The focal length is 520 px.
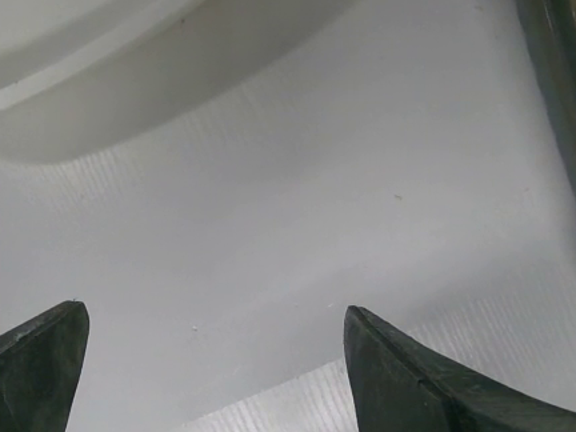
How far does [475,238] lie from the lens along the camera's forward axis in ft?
1.01

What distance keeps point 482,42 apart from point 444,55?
0.02m

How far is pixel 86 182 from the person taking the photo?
0.982 feet

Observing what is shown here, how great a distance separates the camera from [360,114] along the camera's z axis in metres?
0.30

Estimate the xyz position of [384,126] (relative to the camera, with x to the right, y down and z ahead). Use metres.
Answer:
(0.053, -0.050, 0.302)

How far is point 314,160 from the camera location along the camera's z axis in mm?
302

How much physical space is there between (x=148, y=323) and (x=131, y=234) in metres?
0.06

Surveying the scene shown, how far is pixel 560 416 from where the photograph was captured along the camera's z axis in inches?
2.99

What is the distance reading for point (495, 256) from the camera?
0.31 metres

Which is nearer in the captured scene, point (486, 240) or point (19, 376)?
point (19, 376)

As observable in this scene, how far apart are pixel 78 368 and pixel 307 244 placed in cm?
18.4

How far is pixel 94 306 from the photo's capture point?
304 millimetres

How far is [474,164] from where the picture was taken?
11.99 inches

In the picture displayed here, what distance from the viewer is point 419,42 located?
299mm

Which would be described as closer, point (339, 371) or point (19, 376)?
point (19, 376)

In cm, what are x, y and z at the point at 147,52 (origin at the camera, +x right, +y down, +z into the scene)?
(-8.0, -9.2, 29.6)

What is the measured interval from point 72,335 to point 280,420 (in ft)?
0.68

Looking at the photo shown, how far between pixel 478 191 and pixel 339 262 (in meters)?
0.09

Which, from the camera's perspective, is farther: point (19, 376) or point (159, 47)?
point (159, 47)

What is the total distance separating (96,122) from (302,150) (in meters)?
0.12

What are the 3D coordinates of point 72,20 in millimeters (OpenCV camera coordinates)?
(-122, -111, 293)
